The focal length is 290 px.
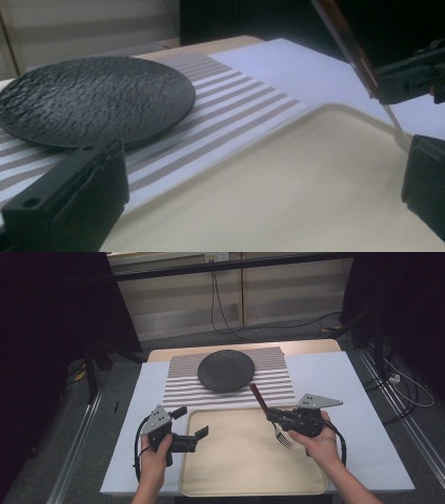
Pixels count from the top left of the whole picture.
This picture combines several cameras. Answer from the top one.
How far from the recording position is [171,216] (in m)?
0.235

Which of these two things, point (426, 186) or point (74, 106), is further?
point (74, 106)

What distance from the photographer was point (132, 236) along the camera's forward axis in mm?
217

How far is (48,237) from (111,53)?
172.3 cm

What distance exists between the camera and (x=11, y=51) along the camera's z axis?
51.21 inches

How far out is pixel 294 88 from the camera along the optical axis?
1.514ft

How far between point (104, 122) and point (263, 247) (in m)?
0.212

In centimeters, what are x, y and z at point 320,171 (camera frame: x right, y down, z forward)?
(10.1, 4.6, 29.6)

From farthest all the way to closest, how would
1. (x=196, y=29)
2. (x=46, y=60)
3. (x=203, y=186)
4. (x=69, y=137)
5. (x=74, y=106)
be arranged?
(x=196, y=29) → (x=46, y=60) → (x=74, y=106) → (x=69, y=137) → (x=203, y=186)

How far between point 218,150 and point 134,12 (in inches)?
59.19

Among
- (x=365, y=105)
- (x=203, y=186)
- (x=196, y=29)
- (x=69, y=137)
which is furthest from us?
(x=196, y=29)

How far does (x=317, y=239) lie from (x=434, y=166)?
0.174 m

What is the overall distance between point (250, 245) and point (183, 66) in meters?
0.339

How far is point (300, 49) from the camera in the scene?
62.6 centimetres

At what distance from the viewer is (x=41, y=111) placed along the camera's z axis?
0.322 metres

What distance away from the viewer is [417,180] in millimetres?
82

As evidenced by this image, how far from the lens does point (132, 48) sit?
1.683 metres

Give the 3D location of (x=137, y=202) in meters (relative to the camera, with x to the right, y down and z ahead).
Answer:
(-0.070, 0.063, 0.245)

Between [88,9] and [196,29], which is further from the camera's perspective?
[196,29]

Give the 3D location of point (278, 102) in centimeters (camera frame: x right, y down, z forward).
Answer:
(7.9, -3.4, 41.6)

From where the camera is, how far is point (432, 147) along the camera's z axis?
0.252ft

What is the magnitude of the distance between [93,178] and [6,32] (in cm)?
152.7
